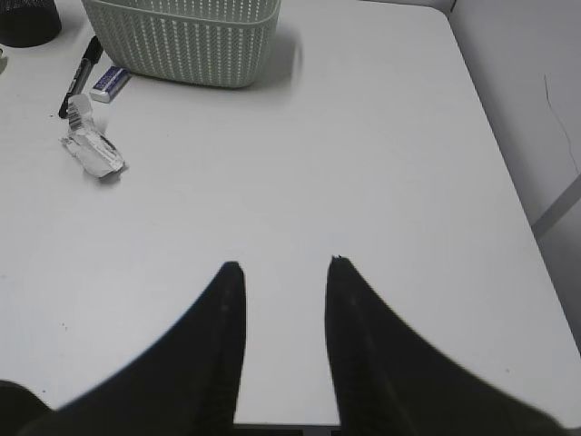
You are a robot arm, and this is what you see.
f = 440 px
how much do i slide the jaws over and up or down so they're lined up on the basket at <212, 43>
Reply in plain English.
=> About 70 mm left and 30 mm up.
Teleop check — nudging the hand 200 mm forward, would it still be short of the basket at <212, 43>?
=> Yes
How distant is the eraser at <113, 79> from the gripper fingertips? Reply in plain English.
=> 447 mm in a straight line.
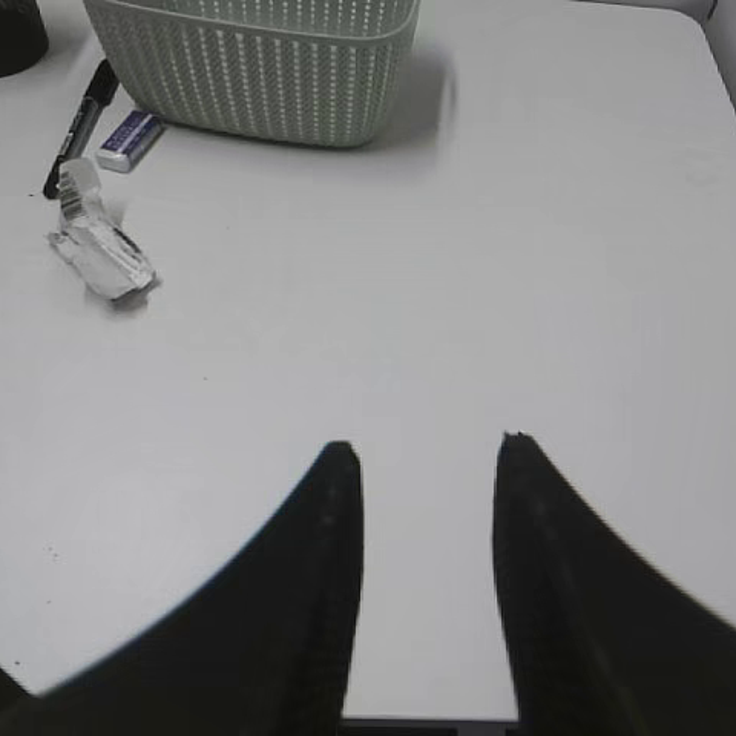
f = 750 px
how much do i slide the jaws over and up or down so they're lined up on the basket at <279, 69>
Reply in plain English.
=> About 84 mm left and 32 mm up.
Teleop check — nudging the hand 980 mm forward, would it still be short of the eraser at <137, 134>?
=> No
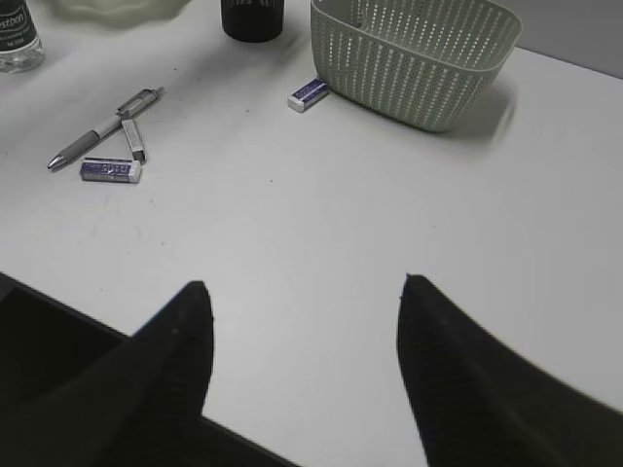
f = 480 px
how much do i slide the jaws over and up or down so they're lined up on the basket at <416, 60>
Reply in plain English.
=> About 107 mm right and 19 mm up.
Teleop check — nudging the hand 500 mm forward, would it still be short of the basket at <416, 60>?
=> No
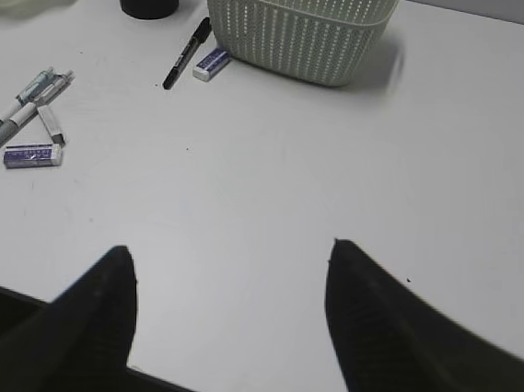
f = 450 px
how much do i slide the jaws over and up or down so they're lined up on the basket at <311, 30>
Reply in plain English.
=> About 86 mm right and 24 mm up.
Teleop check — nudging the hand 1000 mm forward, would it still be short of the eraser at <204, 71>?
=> No
